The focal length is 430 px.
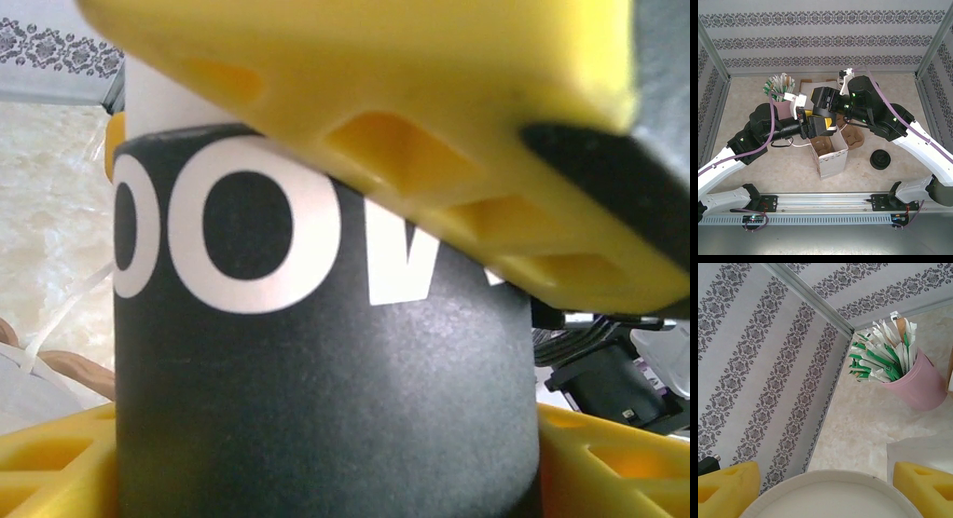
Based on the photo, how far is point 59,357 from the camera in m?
0.374

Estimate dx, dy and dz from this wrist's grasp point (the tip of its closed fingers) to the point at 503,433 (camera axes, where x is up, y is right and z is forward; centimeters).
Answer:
(1.2, 2.1, -3.9)

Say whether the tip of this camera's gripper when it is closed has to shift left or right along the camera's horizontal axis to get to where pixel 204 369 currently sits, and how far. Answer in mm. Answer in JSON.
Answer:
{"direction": "left", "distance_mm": 16}

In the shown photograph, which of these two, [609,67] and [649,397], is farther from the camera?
[649,397]

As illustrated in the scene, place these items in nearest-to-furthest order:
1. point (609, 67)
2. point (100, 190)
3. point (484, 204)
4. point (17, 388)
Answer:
point (609, 67), point (484, 204), point (17, 388), point (100, 190)

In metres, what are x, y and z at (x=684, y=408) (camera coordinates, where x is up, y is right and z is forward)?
(-0.120, 0.285, 0.345)

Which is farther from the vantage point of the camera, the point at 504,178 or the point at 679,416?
the point at 679,416

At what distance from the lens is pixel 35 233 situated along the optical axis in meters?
0.519

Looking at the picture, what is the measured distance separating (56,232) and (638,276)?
636 mm

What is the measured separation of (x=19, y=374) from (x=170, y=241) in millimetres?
186

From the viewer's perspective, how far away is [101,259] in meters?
0.563

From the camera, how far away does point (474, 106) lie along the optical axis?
0.086 ft

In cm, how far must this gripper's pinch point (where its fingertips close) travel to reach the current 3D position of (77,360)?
37.8

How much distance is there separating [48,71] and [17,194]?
0.893 ft

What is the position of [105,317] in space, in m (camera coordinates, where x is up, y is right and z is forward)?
(-0.067, -0.282, 0.511)

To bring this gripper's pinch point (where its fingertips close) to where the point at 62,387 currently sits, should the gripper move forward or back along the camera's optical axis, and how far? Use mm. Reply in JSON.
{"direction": "forward", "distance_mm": 96}

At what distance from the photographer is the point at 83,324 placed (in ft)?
1.600

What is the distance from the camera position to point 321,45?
0.088ft

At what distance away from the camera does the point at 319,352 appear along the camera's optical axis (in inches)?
1.83

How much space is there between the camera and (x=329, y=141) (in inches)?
1.47

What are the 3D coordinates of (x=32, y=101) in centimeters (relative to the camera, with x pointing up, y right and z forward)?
(25.5, -48.7, 66.6)

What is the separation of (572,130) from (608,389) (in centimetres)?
41.9

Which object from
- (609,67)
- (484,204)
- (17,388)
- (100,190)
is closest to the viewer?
(609,67)

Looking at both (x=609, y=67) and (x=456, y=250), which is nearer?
(x=609, y=67)

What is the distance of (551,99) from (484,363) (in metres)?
0.036

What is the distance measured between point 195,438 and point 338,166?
0.118 feet

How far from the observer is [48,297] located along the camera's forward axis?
0.479m
